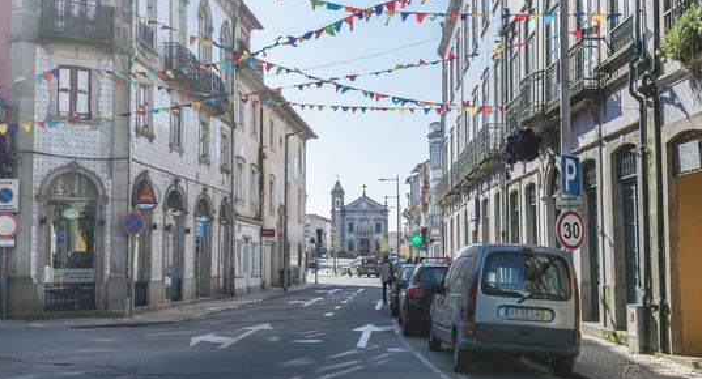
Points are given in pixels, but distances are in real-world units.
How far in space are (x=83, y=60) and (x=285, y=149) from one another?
87.4 ft

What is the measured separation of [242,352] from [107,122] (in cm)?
1149

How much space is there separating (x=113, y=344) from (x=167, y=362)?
321cm

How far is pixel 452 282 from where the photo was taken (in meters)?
12.5

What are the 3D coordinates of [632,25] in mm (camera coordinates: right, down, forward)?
(4868, -2841, 13985)

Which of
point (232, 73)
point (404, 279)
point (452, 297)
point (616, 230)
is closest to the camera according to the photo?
point (452, 297)

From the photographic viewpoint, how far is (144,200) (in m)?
22.1

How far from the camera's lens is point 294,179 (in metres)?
54.3

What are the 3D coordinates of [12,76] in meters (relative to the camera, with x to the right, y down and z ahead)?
(-9.07, -3.03, 21.63)

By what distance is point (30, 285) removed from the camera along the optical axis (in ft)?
69.5

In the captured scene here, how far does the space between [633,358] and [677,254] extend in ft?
5.84

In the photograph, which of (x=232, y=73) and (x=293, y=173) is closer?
(x=232, y=73)

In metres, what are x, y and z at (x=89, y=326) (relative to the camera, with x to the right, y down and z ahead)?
(-6.36, 3.32, 19.70)

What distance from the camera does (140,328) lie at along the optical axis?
63.6 ft

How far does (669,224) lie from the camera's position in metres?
12.6

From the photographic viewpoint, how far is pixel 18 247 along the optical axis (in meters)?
21.2

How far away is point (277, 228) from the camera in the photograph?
1886 inches

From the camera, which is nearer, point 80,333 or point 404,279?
point 80,333

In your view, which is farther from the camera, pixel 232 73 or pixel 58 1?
pixel 232 73

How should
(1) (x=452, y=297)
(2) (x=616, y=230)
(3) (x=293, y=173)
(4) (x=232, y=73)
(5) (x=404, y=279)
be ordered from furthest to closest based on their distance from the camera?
(3) (x=293, y=173) > (4) (x=232, y=73) > (5) (x=404, y=279) > (2) (x=616, y=230) > (1) (x=452, y=297)

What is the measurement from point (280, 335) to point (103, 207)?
8383mm

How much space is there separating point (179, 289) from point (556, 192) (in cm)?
1476

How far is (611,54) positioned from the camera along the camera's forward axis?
590 inches
